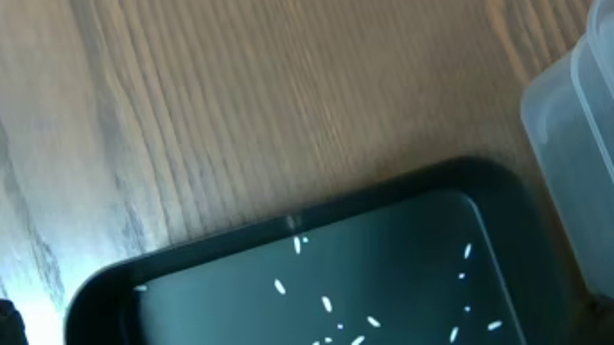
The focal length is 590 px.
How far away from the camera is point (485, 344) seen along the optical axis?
264mm

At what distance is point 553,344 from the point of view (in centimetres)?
25.4

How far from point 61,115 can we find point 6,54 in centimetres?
4.2

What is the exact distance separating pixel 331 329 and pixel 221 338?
48 mm

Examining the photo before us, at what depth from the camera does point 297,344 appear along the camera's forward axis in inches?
10.31

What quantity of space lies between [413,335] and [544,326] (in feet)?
0.18

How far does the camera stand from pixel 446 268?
0.27 m

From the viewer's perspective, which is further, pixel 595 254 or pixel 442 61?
pixel 442 61

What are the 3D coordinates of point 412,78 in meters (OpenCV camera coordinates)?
(0.050, -0.045, 0.277)

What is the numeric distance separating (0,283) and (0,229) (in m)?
0.02

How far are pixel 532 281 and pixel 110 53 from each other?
0.717ft

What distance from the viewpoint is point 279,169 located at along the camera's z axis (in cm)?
27.1

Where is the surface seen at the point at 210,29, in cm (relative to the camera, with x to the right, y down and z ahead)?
(-4.7, -6.9, 27.7)

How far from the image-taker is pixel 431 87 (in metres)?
0.28

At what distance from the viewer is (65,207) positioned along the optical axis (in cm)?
26.7

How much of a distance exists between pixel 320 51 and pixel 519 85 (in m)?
0.10

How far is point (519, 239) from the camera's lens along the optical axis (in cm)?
25.8

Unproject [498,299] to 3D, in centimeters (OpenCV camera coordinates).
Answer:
(8.5, 5.6, 26.6)

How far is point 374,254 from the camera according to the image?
0.873 feet
